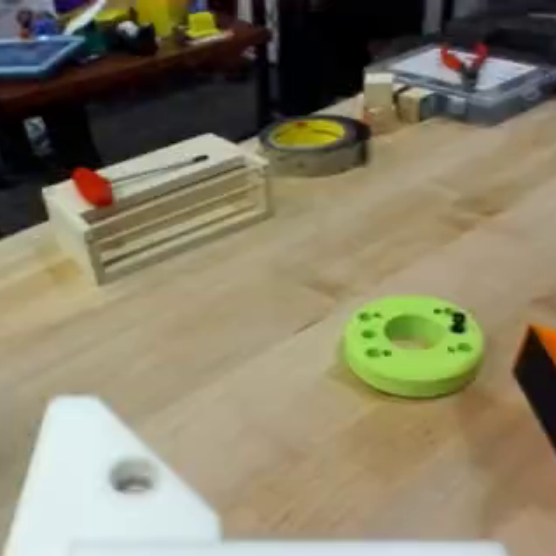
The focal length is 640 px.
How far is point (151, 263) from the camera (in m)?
0.561
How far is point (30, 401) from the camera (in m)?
0.439
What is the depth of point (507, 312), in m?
0.454
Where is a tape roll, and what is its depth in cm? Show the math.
Location: (315, 145)
Edge pixels: (263, 145), (366, 145)
Apparent span = 366 - 263 = 103 px
Real span: about 10.6 cm
Depth = focal length * real span / apparent span = 640 * 10.6 / 103 = 65.9 cm
